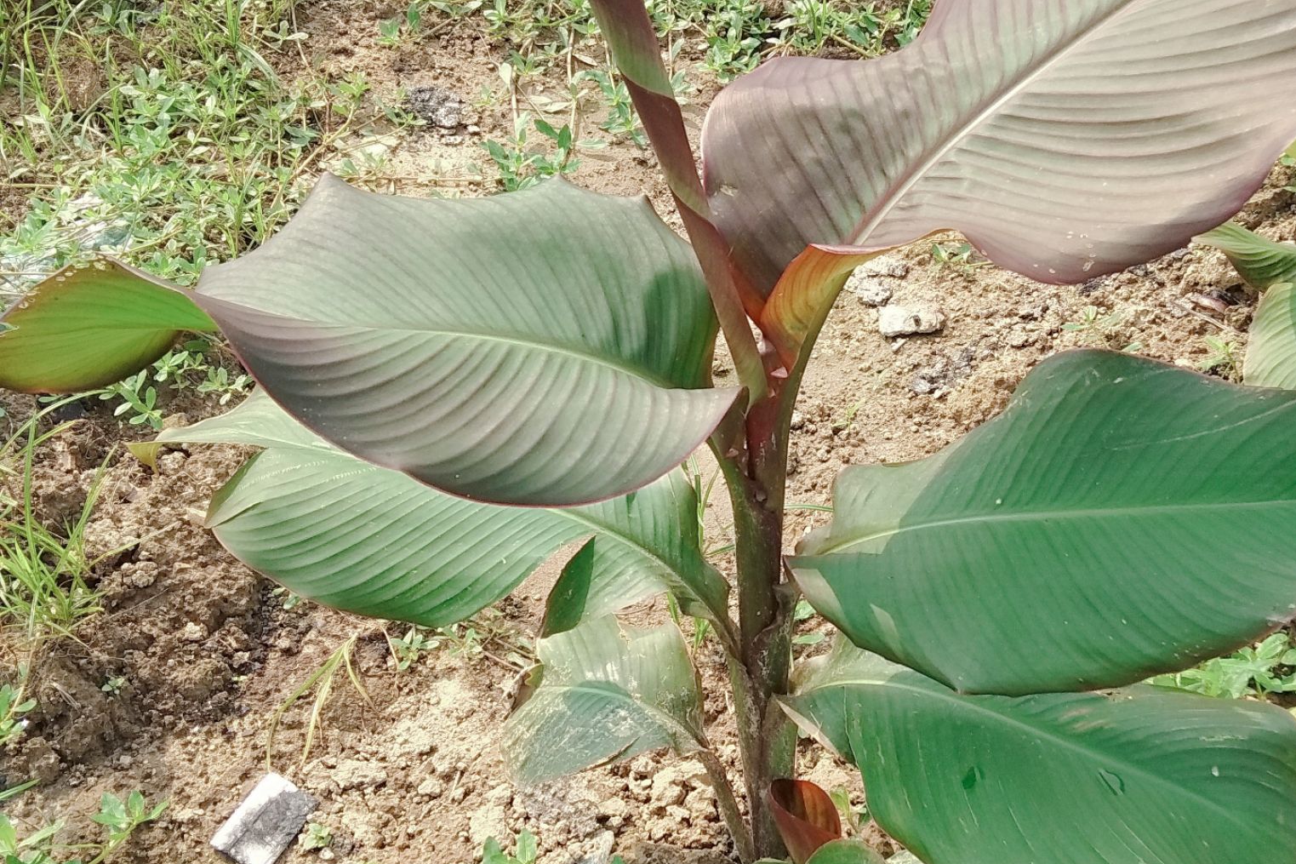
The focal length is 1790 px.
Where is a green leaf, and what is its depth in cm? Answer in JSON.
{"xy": [434, 529], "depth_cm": 105.5}
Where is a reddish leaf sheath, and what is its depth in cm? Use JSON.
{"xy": [646, 72], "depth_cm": 85.1}
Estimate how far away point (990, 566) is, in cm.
94.7
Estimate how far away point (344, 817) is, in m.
1.306
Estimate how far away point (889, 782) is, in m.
1.010
